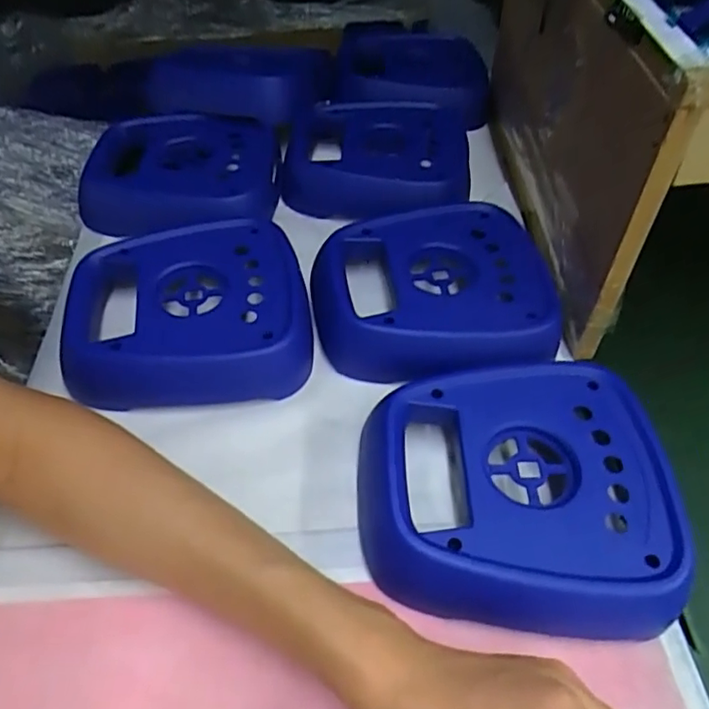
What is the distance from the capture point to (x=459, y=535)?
0.30 meters

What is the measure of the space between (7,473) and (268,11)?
2205mm

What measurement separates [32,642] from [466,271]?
0.37 meters

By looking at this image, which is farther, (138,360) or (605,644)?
(138,360)

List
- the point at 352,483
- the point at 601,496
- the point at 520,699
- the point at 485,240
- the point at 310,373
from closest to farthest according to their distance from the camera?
the point at 520,699
the point at 601,496
the point at 352,483
the point at 310,373
the point at 485,240

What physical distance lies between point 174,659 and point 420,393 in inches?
7.81

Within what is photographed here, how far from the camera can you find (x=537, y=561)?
0.29m

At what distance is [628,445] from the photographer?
1.128ft

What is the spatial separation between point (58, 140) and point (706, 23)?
2.889 ft

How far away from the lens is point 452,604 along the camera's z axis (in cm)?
30.4

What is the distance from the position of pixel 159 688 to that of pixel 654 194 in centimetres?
37.8

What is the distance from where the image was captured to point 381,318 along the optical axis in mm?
405

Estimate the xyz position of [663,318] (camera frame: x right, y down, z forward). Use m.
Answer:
(0.232, -0.027, 0.434)

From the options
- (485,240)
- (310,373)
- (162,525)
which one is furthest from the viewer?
(485,240)

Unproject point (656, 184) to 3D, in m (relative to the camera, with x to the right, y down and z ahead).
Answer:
(0.170, -0.096, 0.326)

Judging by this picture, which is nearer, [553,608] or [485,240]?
[553,608]

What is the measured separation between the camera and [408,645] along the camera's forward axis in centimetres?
25.8

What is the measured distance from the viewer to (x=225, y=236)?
46.1 centimetres

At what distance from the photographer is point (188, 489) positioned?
30.8 cm

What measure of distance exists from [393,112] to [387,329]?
320mm

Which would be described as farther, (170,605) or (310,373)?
(310,373)

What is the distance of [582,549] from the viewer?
11.67 inches

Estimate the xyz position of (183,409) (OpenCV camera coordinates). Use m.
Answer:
(-0.116, 0.037, 0.395)
